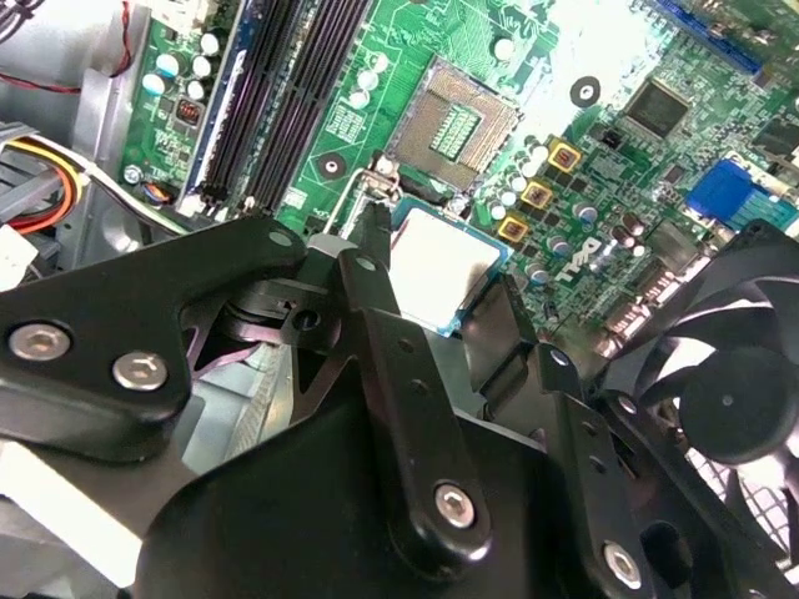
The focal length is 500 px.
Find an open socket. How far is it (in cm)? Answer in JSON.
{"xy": [456, 125], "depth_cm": 19.9}
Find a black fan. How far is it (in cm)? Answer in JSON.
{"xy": [737, 399], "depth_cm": 14.8}
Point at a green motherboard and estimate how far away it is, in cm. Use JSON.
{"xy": [425, 38], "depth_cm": 18.3}
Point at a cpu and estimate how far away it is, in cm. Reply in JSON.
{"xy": [443, 265], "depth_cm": 15.0}
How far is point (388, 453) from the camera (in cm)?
6.8
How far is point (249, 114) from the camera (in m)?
0.193
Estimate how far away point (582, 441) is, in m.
0.089
